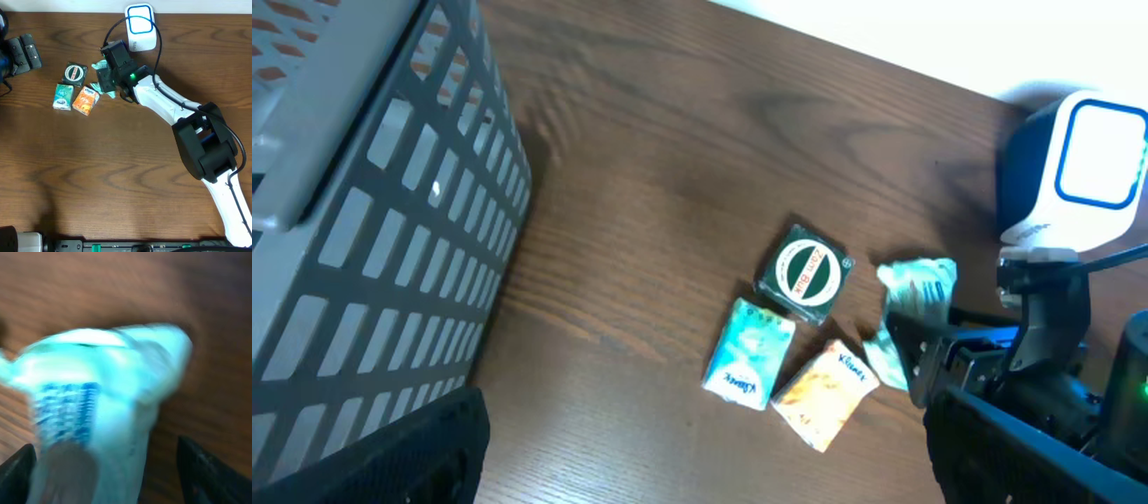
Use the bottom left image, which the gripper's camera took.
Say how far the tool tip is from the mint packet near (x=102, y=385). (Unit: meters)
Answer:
0.038
